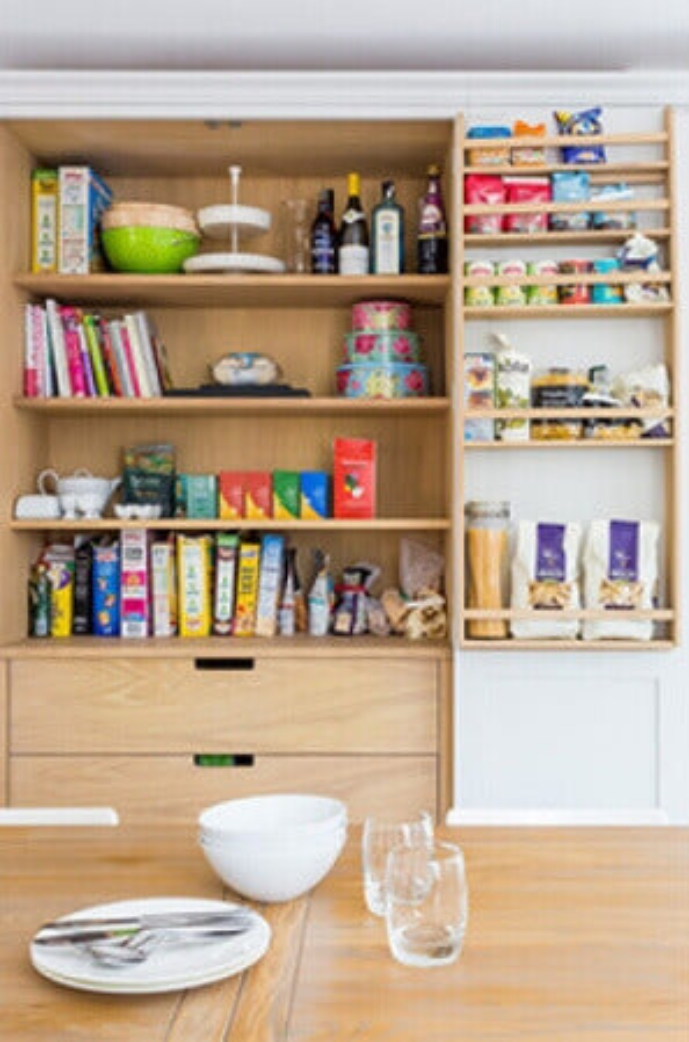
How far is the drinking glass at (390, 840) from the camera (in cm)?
145.7
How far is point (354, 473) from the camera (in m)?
3.46
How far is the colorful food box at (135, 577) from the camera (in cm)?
343.6
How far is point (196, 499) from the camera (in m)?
3.53
